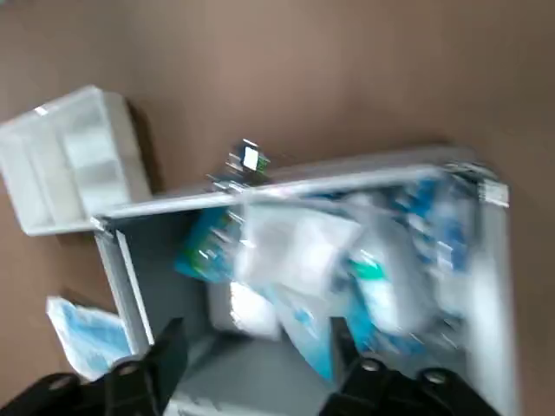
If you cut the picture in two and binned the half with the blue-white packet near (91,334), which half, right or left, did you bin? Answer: Left
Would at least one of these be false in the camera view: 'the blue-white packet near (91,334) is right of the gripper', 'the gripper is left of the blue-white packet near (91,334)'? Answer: Yes
